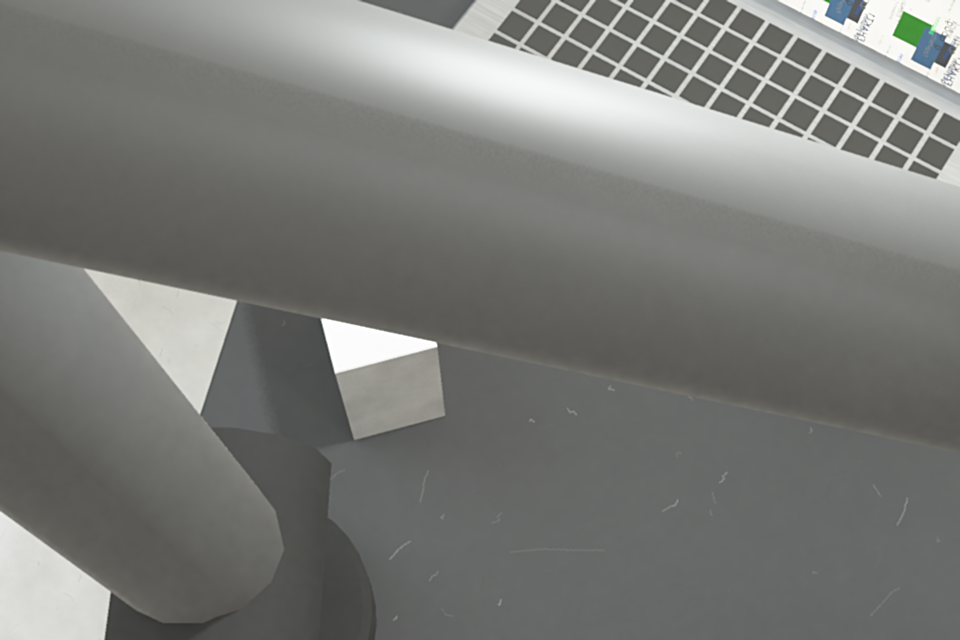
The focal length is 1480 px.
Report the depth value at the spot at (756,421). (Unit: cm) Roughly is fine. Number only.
79
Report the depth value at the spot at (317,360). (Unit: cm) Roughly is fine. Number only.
81
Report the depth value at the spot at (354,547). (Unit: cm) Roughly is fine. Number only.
73
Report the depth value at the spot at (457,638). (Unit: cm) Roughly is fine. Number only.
74
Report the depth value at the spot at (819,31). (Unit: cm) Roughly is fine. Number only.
87
